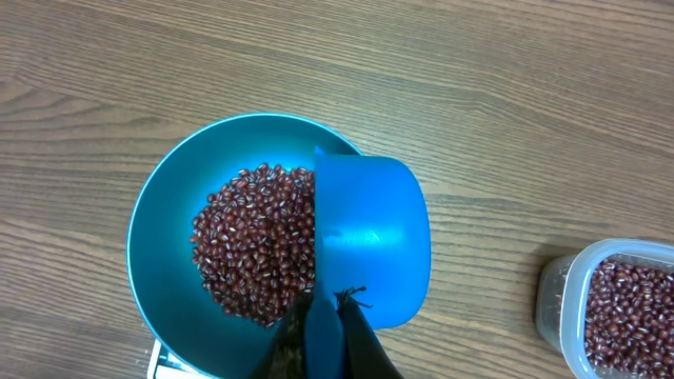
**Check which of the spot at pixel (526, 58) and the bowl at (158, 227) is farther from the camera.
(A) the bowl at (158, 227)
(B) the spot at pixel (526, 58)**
B

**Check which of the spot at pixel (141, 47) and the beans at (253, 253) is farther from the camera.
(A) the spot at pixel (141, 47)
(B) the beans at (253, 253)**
A

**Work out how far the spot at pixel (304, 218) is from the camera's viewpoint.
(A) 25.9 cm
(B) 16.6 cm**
A

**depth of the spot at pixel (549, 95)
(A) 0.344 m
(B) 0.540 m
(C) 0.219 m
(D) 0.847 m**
A

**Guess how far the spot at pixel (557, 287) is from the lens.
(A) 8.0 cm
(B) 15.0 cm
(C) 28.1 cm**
C

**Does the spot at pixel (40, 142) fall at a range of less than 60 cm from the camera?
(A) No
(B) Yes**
B

